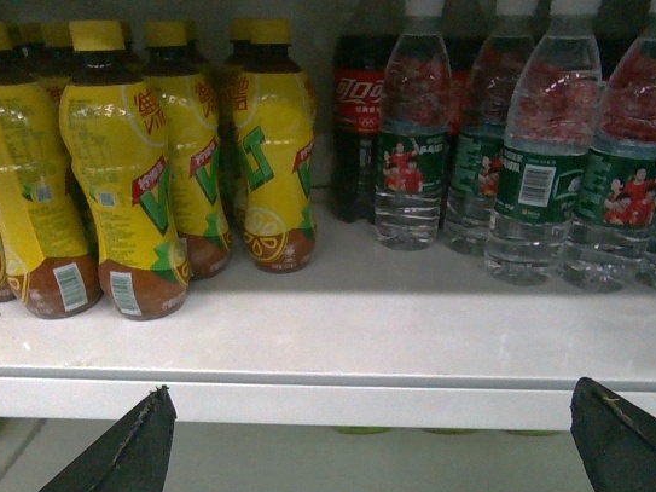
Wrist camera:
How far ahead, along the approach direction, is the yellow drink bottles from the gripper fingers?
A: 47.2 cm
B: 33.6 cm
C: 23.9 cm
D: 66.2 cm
C
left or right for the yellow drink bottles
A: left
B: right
A
